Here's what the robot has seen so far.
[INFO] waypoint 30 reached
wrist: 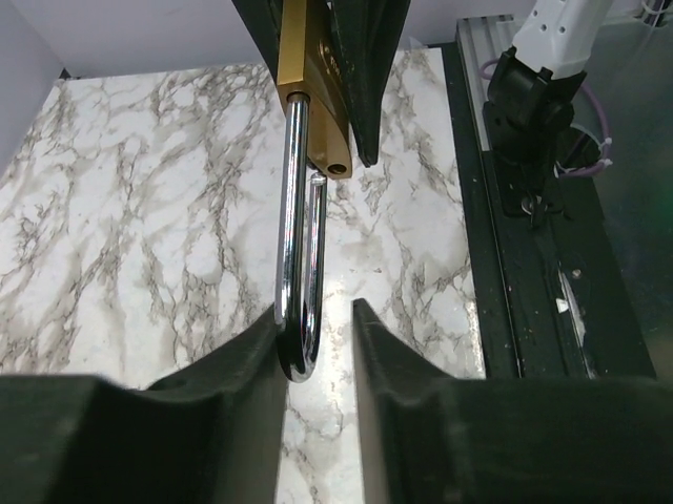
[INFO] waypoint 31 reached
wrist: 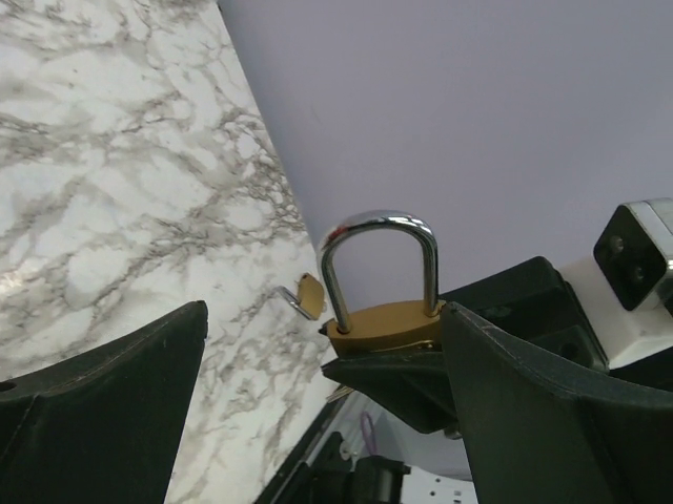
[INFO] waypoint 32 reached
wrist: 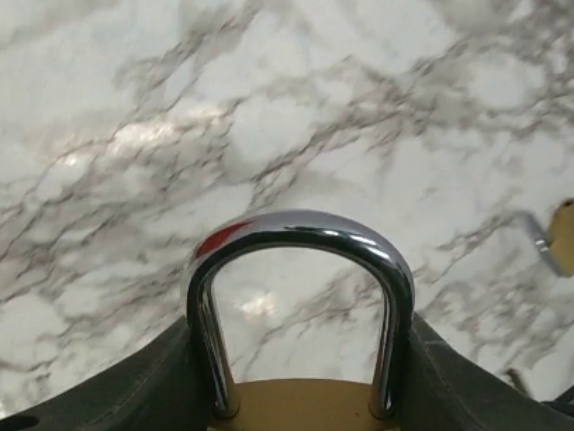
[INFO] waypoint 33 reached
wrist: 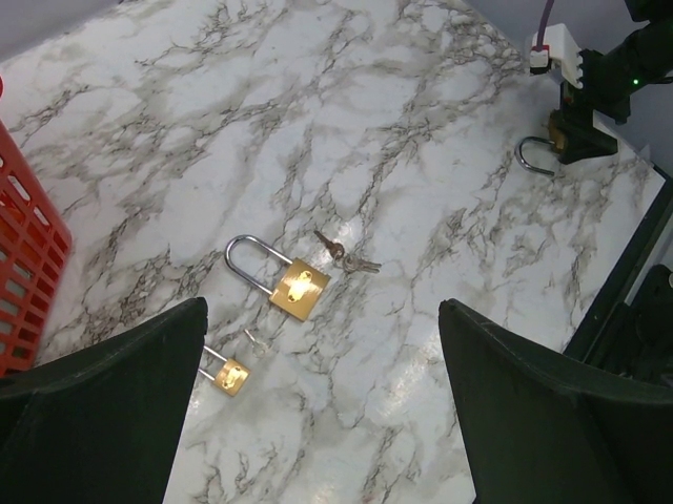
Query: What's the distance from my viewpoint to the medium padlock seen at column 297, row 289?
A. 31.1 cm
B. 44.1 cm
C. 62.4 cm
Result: B. 44.1 cm
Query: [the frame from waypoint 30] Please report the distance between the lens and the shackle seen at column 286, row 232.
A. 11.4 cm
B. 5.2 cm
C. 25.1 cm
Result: A. 11.4 cm
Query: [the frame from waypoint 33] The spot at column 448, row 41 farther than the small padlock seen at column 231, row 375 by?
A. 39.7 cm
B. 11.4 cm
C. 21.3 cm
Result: C. 21.3 cm
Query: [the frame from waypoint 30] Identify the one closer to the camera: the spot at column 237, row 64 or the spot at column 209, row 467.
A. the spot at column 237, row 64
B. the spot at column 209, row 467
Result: B. the spot at column 209, row 467
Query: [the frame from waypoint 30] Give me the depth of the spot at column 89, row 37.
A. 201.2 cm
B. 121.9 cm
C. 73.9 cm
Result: C. 73.9 cm
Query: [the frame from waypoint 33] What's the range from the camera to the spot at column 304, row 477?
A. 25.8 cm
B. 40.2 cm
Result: B. 40.2 cm
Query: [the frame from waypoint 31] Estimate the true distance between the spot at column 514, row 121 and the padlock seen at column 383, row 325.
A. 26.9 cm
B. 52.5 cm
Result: B. 52.5 cm
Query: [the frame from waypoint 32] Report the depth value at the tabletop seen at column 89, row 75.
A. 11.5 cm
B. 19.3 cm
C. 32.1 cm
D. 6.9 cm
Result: C. 32.1 cm
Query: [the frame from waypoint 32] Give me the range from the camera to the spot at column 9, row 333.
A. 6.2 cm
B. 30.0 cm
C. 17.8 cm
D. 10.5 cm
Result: B. 30.0 cm
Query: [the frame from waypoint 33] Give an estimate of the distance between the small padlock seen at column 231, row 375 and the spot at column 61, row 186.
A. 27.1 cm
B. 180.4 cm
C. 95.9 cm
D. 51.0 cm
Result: A. 27.1 cm
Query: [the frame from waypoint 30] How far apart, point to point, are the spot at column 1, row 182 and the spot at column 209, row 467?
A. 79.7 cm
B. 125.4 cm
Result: A. 79.7 cm
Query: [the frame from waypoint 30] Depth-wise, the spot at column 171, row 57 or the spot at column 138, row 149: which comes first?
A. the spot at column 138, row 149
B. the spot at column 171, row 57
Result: A. the spot at column 138, row 149
